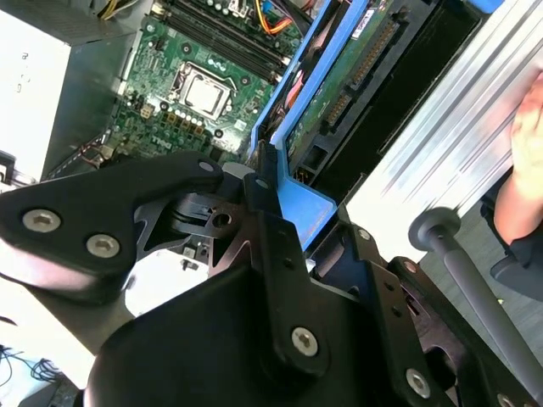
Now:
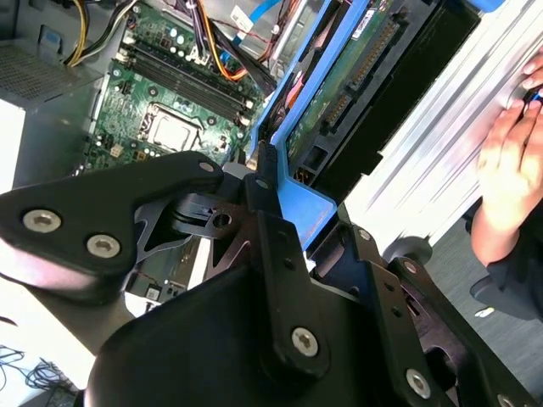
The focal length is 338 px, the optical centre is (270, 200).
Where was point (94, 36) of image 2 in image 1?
out of view
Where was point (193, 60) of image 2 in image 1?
[231, 13]
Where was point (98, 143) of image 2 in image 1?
[128, 104]
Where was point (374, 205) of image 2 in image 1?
[404, 174]
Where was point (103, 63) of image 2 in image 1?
[135, 18]
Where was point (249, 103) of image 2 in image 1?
[286, 59]
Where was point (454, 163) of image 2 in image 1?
[487, 129]
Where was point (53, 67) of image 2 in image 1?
[87, 17]
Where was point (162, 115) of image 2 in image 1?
[195, 74]
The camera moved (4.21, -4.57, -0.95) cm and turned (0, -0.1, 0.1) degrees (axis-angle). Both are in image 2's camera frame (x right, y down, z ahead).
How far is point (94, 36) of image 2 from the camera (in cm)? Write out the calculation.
Match in image 1: out of view, so can't triangulate
Depth ≈ 36.8 cm
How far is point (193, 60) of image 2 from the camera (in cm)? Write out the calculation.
Match in image 1: (231, 13)
Lens distortion: small
Corrected for the turn = (231, 13) rotated by (0, 0.1, -0.1) degrees = (231, 13)
Shift in y = 13 - 60 = -47 px
Pixels from centre = 13 - 200 = -187 px
Depth = (focal length * move down - pixels from centre * move ahead) / shift = (338 * (-4.57) - (-187) * (-0.95)) / (-47) = (-1544.66 - 177.65) / (-47) = -1722.31 / (-47) = 36.6 cm
